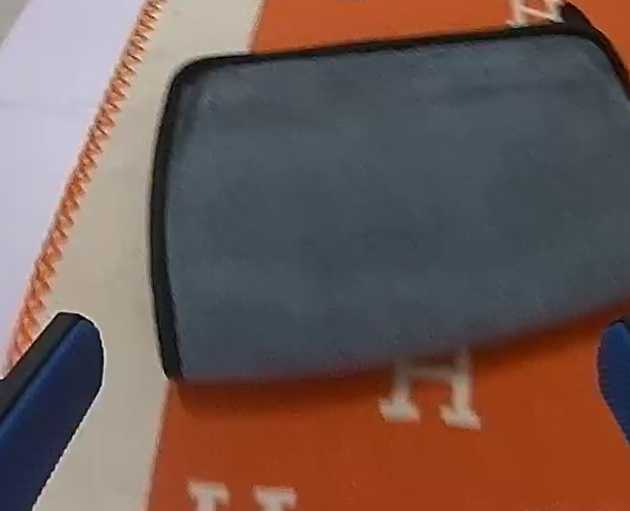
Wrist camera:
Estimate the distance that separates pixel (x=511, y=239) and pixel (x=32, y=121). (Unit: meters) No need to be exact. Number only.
0.28
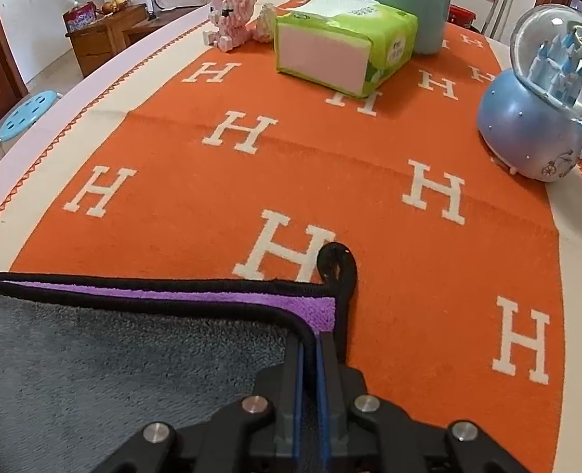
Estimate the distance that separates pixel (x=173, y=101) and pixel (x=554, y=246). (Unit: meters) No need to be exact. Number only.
0.34
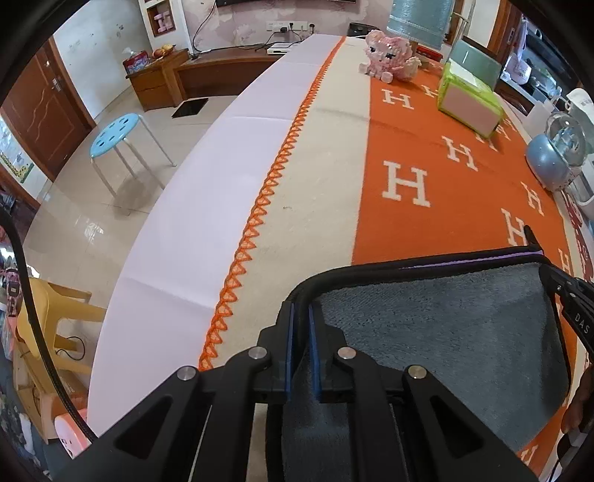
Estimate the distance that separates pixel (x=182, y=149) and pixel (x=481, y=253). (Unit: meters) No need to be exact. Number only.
1.60
